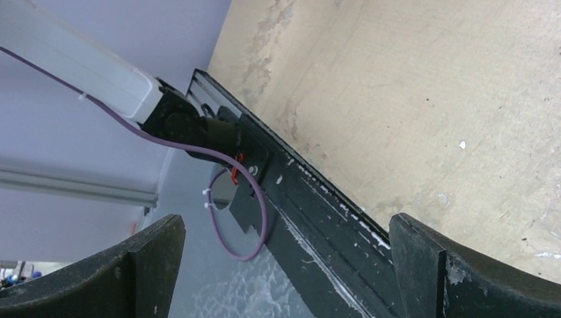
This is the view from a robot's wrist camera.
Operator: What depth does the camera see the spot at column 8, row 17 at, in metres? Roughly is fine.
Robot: 0.39 m
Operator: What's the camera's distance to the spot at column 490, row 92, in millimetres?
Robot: 283 mm
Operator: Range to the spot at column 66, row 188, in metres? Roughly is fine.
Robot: 0.76 m
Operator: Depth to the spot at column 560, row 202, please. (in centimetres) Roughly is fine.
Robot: 23 cm
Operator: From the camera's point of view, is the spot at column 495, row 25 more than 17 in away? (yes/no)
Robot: no
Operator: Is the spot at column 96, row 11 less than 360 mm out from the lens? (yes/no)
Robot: no
